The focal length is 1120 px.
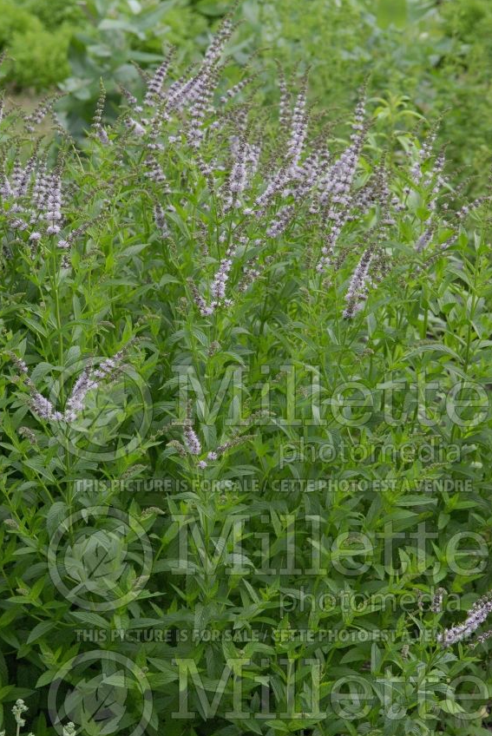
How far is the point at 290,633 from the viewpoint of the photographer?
123 inches

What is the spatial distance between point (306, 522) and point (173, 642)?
54cm

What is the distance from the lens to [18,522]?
299 centimetres

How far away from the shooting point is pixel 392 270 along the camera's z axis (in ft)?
11.9

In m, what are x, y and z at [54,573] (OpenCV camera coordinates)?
(-0.52, 0.56, 3.02)

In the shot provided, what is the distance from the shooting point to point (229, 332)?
3.39 m

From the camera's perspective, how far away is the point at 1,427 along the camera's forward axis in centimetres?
315

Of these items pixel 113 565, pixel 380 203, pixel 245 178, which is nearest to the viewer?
pixel 113 565

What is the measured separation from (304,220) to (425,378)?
28.8 inches

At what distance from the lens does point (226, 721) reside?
131 inches

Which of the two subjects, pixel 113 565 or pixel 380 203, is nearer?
pixel 113 565

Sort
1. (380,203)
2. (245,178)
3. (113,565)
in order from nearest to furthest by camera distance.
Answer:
(113,565)
(245,178)
(380,203)

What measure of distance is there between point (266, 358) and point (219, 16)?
888 centimetres

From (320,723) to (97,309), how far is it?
54.3 inches

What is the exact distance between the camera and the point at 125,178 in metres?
3.53

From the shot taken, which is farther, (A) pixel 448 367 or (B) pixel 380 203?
(B) pixel 380 203

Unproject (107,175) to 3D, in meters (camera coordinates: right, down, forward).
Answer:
(-0.46, -0.63, 3.67)

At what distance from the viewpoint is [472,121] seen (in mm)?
7552

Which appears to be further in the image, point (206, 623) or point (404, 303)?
point (404, 303)

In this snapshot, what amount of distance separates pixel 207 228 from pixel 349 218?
0.47 m

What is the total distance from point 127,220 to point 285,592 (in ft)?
4.64

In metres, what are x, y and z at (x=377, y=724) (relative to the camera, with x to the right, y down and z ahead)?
(0.39, 1.04, 3.25)

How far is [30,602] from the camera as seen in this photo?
302 centimetres
